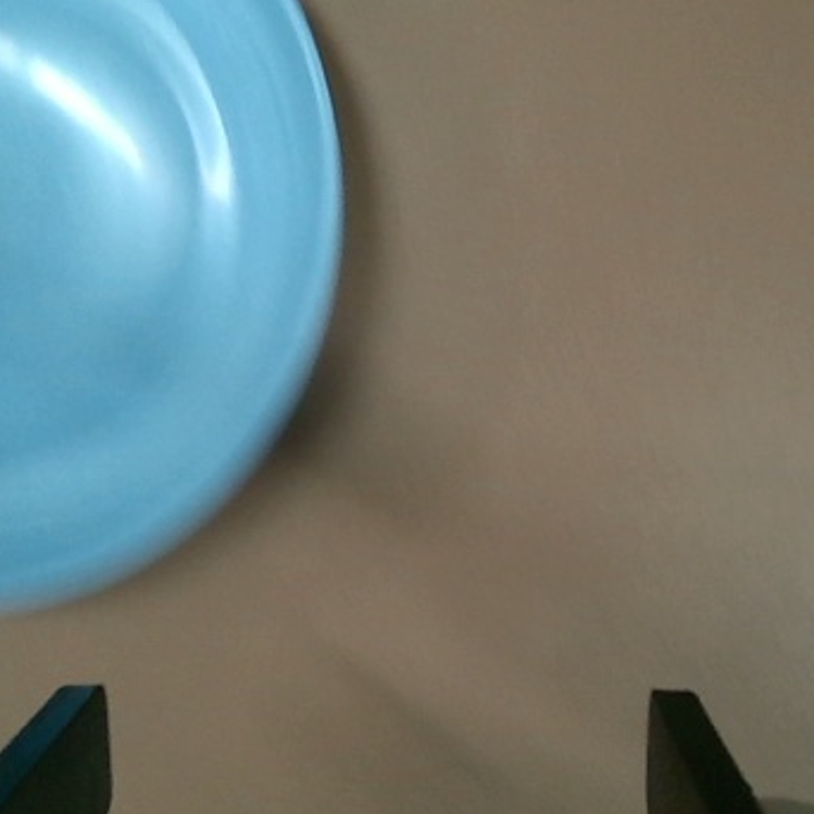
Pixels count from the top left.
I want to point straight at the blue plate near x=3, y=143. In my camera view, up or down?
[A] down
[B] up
[B]

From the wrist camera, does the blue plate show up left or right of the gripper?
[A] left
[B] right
[A]

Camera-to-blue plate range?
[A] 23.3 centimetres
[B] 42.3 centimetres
[A]

